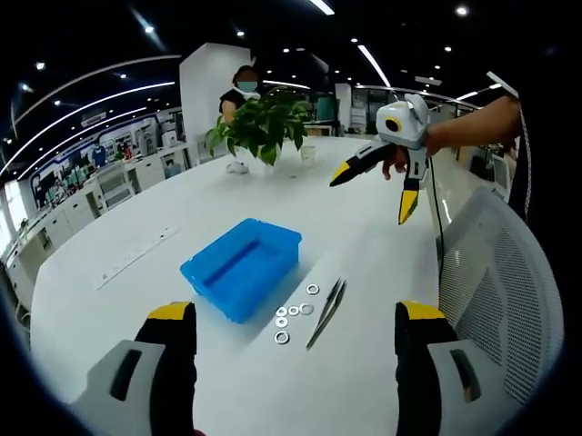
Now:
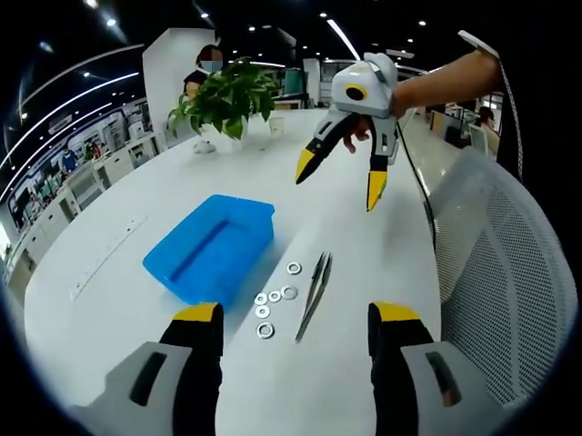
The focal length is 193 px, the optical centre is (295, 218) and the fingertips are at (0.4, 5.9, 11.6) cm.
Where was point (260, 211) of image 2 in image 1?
[288, 237]
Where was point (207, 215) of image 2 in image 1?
[241, 236]
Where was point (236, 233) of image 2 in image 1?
[265, 254]
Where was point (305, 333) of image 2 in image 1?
[315, 342]
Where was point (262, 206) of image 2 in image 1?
[291, 233]
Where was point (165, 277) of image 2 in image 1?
[200, 283]
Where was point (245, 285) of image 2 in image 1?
[269, 299]
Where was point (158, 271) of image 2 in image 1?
[194, 277]
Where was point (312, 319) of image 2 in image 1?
[323, 332]
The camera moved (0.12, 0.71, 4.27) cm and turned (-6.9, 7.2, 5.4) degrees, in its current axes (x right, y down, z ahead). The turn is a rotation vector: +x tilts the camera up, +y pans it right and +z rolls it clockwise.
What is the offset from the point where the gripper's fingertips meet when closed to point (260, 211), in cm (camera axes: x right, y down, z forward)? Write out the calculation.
In image 1: (288, 237)
Lens distortion: small
With the camera's turn undone = (288, 237) rotated by (6.9, -7.2, -5.4) degrees = (264, 216)
Disparity in y = 216 − 211 = 5 px, too small to triangulate
Depth ≈ 27.1 cm
Right of the camera = (x − centre x) × depth ÷ focal length = (260 − 295) × 27.1 ÷ 193 = -4.9 cm
Down from the camera = (y − centre y) × depth ÷ focal length = (211 − 218) × 27.1 ÷ 193 = -1.0 cm
From the fingertips = (right, down, depth) − fingertips = (-4.9, -1.0, 27.1) − (0.4, 5.9, 11.6) = (-5.3, -6.9, 15.5) cm
Between the fingers? no
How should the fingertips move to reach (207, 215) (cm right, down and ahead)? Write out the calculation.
In image 1: (241, 236)
Lens distortion: small
With the camera's turn undone = (241, 236) rotated by (6.9, -7.2, -5.4) degrees = (215, 219)
Disparity in x = 215 − 207 = 8 px, too small to triangulate
Depth ≈ 29.1 cm
Right of the camera ≈ -14.2 cm
Down from the camera ≈ -0.5 cm
From the fingertips = (right, down, depth) − fingertips = (-14.2, -0.5, 29.1) − (0.4, 5.9, 11.6) = (-14.6, -6.4, 17.5) cm
Between the fingers? no
